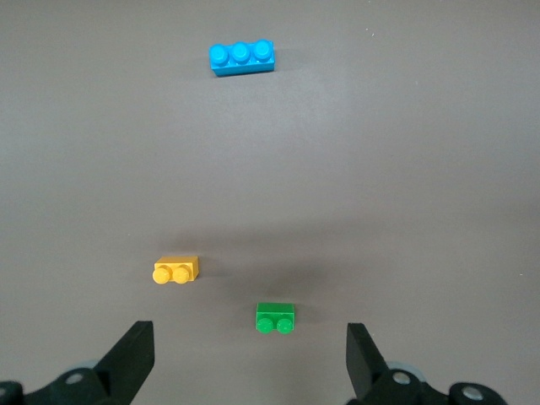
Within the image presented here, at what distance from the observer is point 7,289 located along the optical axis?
1.871ft

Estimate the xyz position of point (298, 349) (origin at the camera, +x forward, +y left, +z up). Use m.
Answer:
(0.586, -0.046, -0.258)

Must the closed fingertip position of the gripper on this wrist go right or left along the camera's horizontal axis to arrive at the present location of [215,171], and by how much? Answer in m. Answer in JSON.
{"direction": "left", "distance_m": 0.084}

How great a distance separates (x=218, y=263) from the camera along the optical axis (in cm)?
56.4

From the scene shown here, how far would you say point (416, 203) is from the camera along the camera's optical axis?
1.798ft

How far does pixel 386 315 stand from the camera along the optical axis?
1.892ft

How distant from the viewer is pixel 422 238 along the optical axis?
0.556 m

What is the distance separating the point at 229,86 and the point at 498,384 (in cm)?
71.2

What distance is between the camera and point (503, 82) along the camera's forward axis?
20.47 inches

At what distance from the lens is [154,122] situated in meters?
0.529

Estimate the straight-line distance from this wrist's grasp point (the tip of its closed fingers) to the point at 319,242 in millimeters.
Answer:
404

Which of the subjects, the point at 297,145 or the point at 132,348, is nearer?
the point at 132,348

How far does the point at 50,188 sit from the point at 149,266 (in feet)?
0.689

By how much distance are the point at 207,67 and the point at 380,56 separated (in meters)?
0.276

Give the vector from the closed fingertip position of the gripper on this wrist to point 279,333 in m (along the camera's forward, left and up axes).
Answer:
(0.418, -0.023, -0.165)

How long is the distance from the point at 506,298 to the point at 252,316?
1.476 ft

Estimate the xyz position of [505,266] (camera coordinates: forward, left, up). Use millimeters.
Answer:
(564, -406, -104)

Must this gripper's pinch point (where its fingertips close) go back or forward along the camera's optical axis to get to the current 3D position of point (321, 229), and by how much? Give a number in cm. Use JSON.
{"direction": "forward", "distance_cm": 39.0}

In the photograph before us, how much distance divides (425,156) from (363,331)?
45.4 centimetres

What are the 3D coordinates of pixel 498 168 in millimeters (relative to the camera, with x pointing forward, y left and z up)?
(539, -375, 63)

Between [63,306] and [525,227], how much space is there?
0.815 meters

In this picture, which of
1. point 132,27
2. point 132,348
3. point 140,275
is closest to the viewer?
point 132,348

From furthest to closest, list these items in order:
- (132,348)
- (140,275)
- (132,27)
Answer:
(140,275)
(132,27)
(132,348)

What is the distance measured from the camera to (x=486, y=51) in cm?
51.3

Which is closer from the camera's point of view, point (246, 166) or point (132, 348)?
point (132, 348)

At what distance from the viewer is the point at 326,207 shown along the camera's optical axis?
54.9cm
